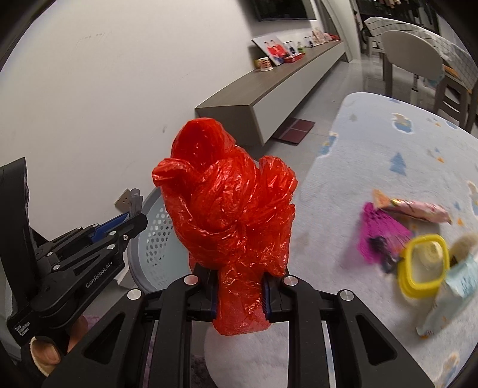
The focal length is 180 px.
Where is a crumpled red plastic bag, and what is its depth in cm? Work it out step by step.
Location: (230, 209)
Opposite edges: (182, 244), (292, 198)
Apparent size = √((292 - 182)² + (244 - 198)²) = 119 px
Physical size ≈ 5.5 cm
Distance from the camera = focal length × physical size / apparent size = 180 × 5.5 / 119 = 8.3 cm
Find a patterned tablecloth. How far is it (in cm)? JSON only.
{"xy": [373, 143], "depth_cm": 25.0}
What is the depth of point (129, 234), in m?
0.143
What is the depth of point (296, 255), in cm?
19.7
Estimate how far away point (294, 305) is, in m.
0.065
